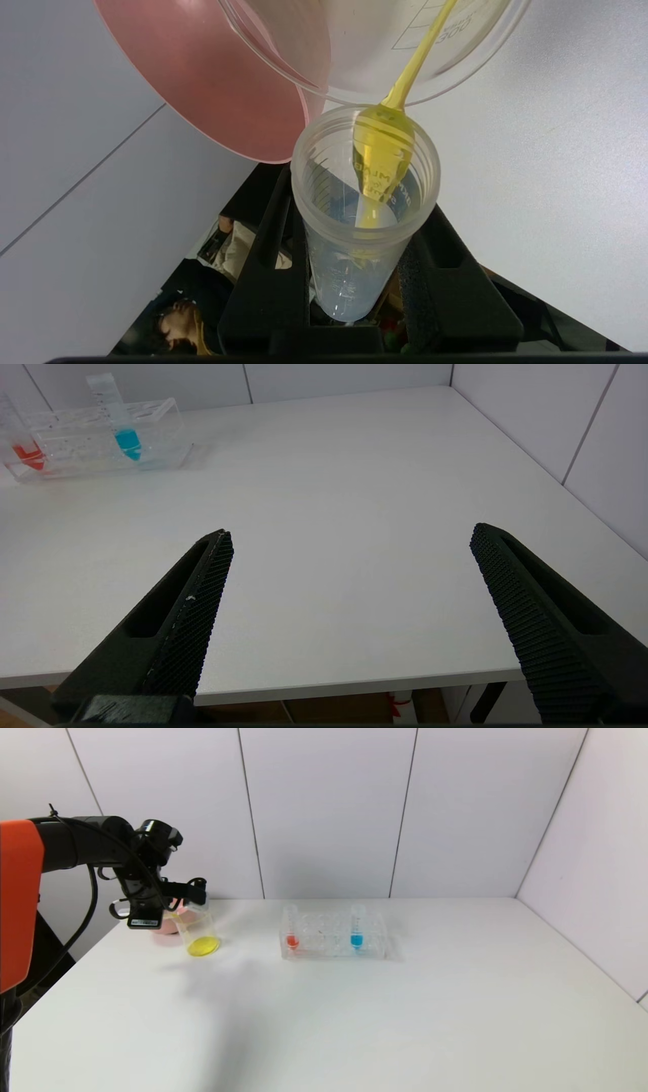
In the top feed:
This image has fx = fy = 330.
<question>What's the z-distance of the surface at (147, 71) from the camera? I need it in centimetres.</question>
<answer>Roughly 23.1cm.</answer>
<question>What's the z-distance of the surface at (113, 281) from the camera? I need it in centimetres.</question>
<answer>Roughly 48.0cm.</answer>
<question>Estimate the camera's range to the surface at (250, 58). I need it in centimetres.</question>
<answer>Roughly 25.5cm.</answer>
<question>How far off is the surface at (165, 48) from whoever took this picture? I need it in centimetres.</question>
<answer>Roughly 23.2cm.</answer>
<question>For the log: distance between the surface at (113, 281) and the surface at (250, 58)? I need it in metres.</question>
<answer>Roughly 0.418m.</answer>
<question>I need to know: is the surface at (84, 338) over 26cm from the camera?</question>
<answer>Yes.</answer>
